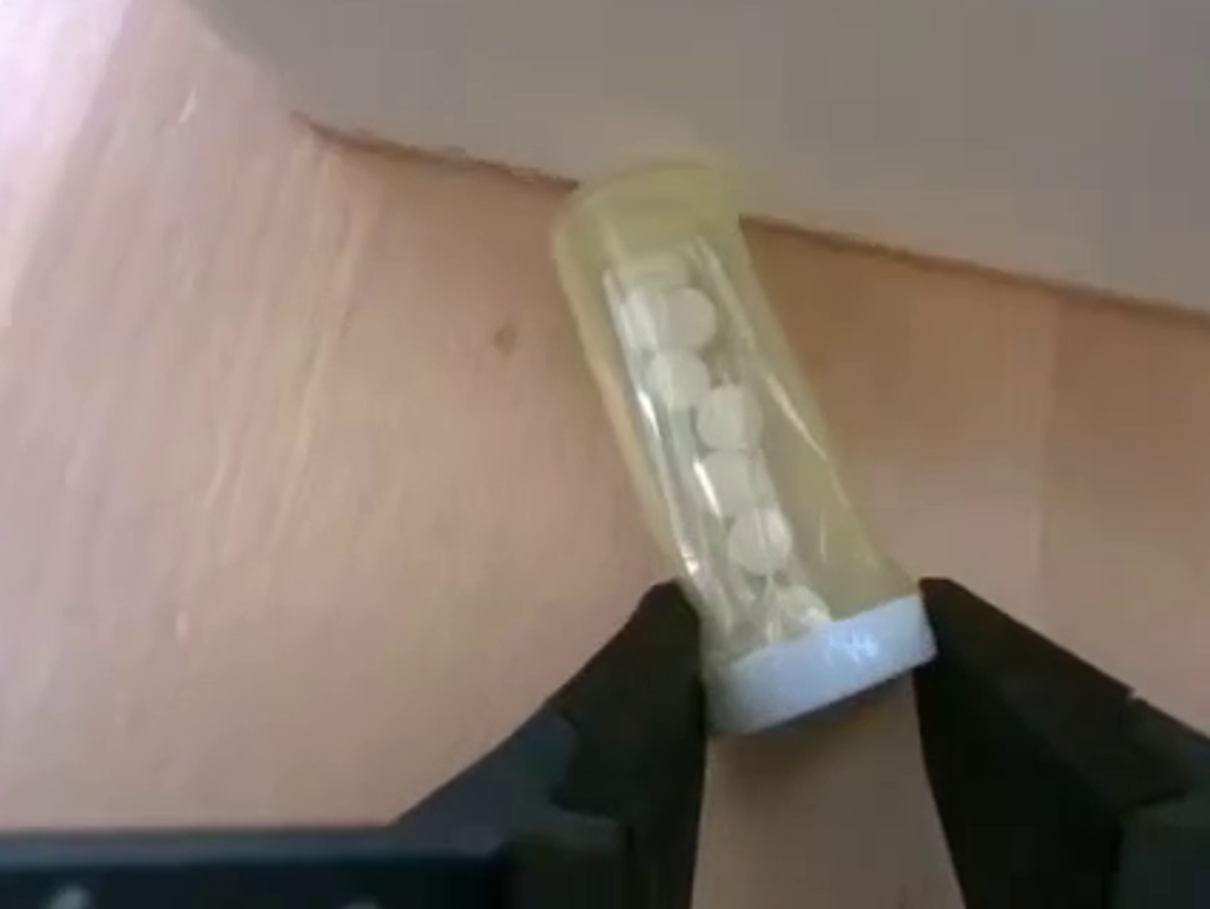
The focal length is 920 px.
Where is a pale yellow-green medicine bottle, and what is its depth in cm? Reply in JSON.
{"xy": [714, 450], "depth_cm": 10.3}
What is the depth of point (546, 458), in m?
0.12
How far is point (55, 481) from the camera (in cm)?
11.8
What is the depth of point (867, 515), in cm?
11.5
